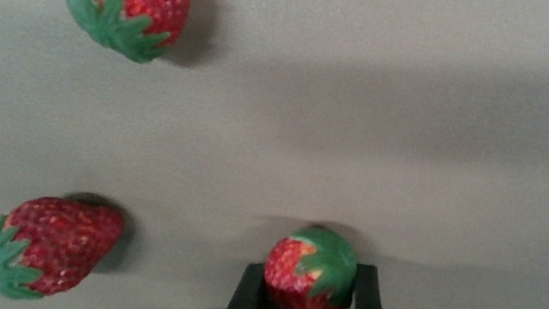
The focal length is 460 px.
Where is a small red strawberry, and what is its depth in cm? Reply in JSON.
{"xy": [310, 266], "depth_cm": 14.2}
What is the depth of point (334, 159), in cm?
15.4
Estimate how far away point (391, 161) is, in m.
0.153
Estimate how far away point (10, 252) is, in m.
0.138
